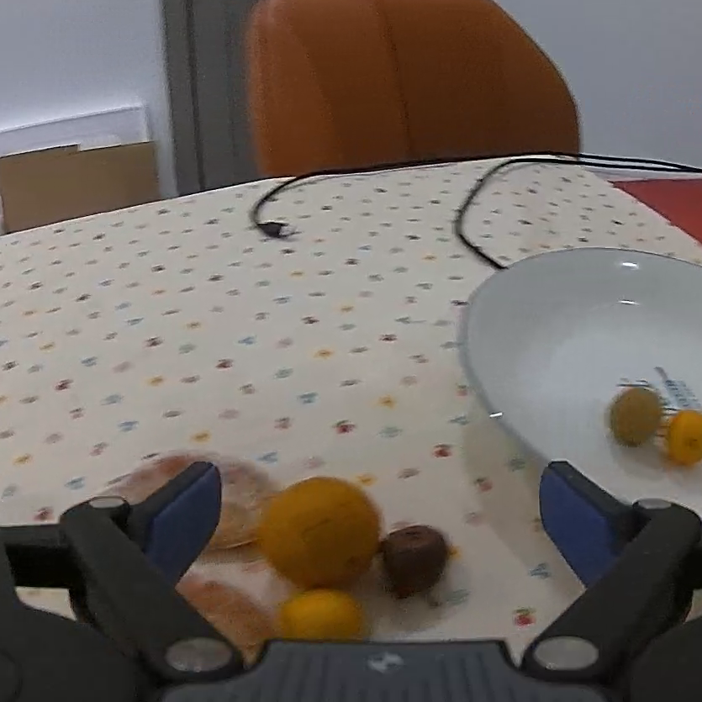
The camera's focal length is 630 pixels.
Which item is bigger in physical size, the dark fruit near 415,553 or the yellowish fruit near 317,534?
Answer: yellowish fruit
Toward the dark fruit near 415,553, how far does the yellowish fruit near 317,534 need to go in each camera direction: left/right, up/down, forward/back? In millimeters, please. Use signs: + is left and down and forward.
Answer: -33, +10, +10
